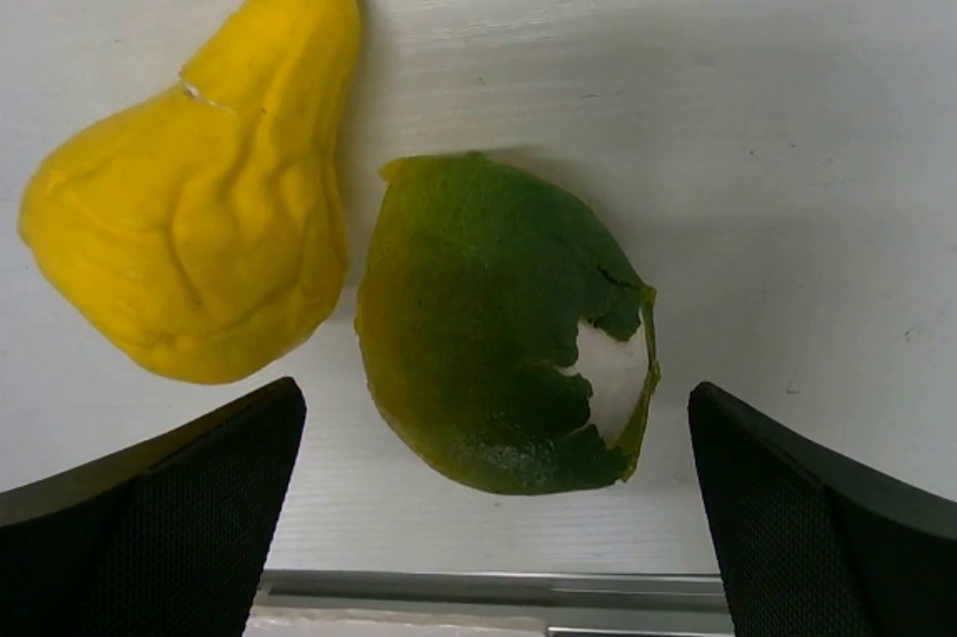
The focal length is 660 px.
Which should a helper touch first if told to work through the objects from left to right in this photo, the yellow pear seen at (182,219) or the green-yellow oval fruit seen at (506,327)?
the yellow pear
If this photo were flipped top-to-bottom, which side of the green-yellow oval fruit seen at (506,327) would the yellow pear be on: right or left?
left
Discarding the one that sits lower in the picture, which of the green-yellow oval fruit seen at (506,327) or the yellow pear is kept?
the yellow pear
